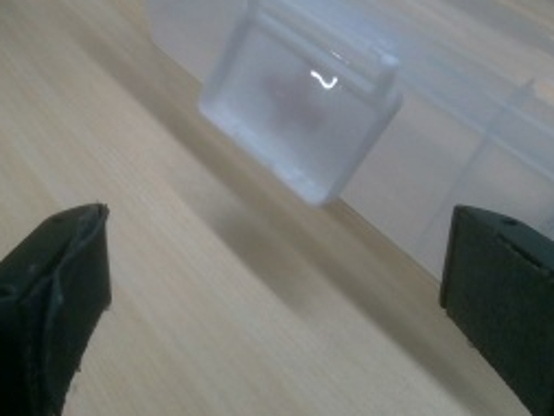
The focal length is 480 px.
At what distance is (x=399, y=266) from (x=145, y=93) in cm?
16.2

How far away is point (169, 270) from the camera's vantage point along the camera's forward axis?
0.209 metres

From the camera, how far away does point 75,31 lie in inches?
11.13

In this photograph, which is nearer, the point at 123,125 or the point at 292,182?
the point at 292,182

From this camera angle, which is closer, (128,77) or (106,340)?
(106,340)

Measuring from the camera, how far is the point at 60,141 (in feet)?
0.791

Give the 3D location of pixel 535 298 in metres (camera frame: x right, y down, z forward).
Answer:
(0.040, 0.014, 0.079)

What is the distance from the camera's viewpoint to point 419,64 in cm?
14.0

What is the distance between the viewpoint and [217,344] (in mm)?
194

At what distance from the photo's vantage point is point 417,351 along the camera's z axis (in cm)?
19.7

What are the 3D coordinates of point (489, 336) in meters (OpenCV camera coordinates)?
(0.038, 0.023, 0.090)

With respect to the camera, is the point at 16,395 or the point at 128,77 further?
the point at 128,77

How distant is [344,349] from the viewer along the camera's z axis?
196mm

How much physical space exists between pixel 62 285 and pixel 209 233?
14.7cm

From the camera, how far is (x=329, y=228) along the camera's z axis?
0.223m

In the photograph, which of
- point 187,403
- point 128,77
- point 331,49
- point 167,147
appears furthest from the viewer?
point 128,77

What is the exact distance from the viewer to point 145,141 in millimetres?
243

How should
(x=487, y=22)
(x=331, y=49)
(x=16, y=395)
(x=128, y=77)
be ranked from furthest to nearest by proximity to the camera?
(x=487, y=22) > (x=128, y=77) > (x=331, y=49) > (x=16, y=395)

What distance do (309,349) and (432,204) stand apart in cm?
7.4

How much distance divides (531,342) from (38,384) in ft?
0.250

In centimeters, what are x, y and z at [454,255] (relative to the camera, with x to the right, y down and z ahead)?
(3.5, 0.9, 10.0)

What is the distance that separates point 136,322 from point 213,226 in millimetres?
55

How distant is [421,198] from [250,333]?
8.7 cm
